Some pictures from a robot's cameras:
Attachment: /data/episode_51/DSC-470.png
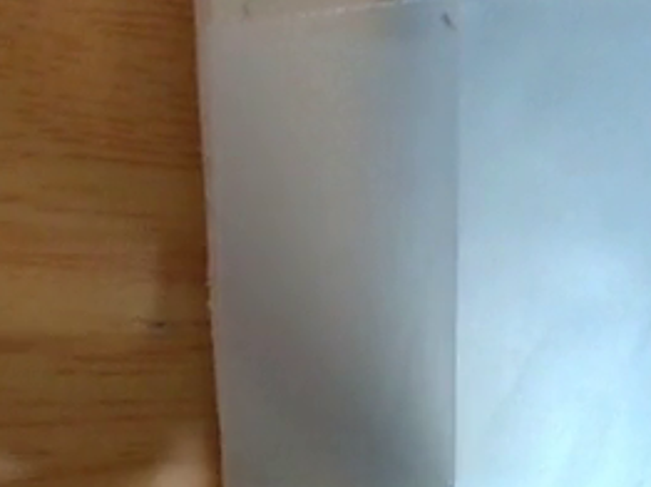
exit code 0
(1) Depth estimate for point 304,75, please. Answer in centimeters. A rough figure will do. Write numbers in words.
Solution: eight centimetres
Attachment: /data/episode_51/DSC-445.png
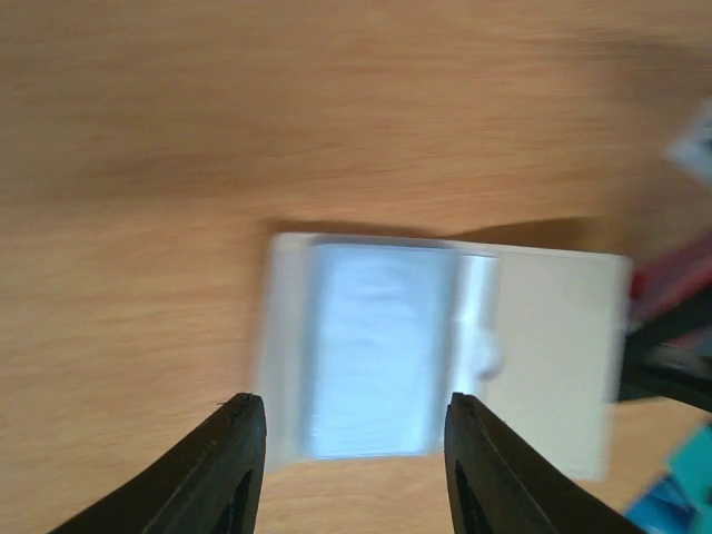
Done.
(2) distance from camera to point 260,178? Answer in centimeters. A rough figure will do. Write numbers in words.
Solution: eighteen centimetres
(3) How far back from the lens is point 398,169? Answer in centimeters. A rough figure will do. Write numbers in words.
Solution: nineteen centimetres
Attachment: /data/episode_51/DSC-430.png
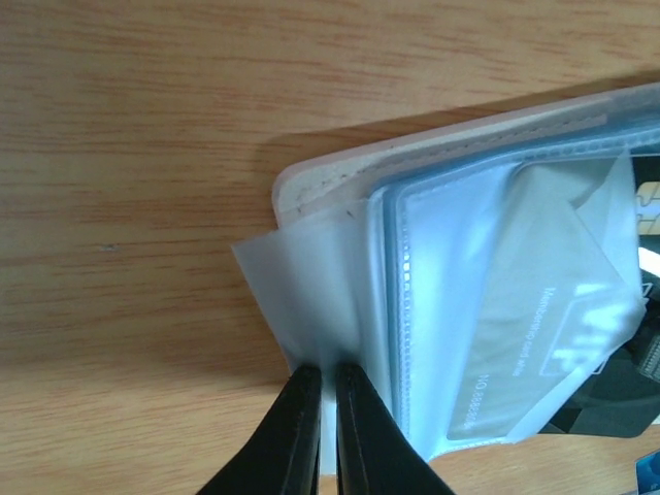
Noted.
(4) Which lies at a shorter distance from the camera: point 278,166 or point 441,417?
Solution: point 278,166
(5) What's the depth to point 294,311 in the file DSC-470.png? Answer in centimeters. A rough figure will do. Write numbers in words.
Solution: nine centimetres
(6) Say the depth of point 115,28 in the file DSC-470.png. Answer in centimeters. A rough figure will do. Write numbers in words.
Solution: eight centimetres
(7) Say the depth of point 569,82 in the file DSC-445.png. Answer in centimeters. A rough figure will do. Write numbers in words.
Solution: twenty centimetres
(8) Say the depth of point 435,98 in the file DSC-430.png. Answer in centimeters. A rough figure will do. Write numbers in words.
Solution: six centimetres
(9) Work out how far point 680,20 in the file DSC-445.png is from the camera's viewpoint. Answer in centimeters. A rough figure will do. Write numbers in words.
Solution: twenty-one centimetres
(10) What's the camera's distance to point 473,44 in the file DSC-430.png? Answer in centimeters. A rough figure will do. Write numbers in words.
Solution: six centimetres
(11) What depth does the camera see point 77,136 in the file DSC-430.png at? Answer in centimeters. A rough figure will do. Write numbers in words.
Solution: five centimetres
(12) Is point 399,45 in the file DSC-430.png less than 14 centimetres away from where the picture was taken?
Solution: yes
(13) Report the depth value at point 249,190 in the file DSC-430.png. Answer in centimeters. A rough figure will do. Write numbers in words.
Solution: six centimetres
